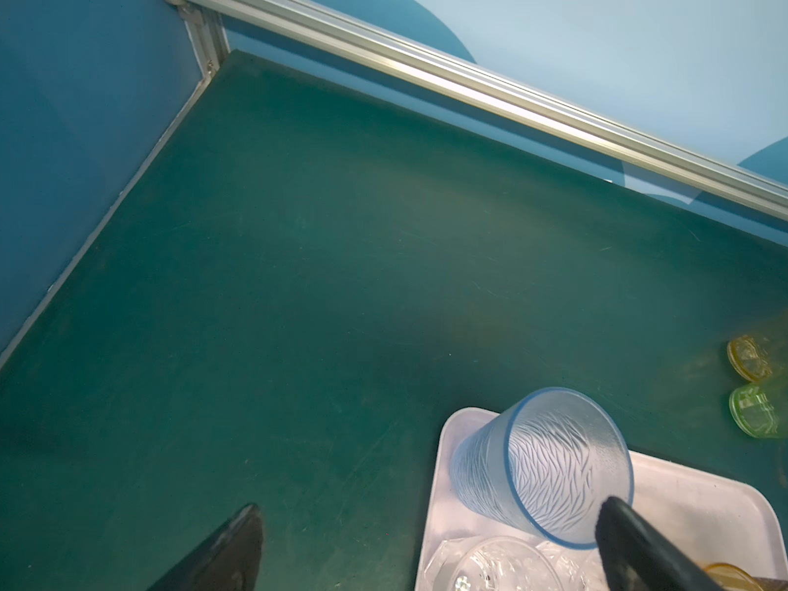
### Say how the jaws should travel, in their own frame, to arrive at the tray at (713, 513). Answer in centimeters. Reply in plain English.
The fingertips will meet the tray at (713, 513) after a gripper-frame move of 31 centimeters right, 24 centimeters down and 17 centimeters forward.

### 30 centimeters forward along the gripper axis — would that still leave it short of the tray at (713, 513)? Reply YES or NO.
NO.

